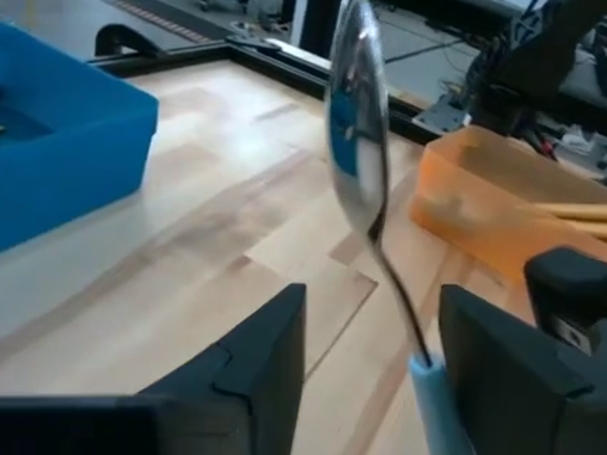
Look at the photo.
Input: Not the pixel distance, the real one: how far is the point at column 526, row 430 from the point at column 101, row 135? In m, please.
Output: around 0.284 m
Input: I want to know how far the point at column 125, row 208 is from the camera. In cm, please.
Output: around 32.8 cm
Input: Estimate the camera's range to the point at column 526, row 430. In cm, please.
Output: around 6.6 cm
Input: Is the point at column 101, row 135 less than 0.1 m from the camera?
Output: no
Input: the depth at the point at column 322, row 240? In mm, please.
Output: around 348 mm
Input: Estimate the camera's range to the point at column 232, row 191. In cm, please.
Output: around 37.5 cm
